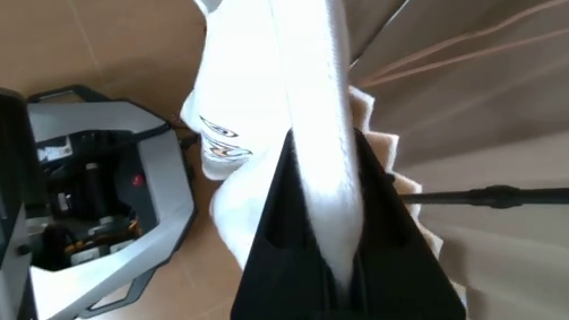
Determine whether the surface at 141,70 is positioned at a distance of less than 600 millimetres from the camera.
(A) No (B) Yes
A
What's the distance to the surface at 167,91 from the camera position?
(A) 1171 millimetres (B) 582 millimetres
A
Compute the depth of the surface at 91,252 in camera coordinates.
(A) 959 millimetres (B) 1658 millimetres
A
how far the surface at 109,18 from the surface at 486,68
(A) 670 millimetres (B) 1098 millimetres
B
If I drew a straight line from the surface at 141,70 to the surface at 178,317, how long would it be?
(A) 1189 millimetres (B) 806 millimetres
B
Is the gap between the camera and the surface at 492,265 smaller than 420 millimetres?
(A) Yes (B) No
B
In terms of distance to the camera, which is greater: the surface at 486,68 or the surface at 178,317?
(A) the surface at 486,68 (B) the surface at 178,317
B
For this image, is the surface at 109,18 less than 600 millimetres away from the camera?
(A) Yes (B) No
B
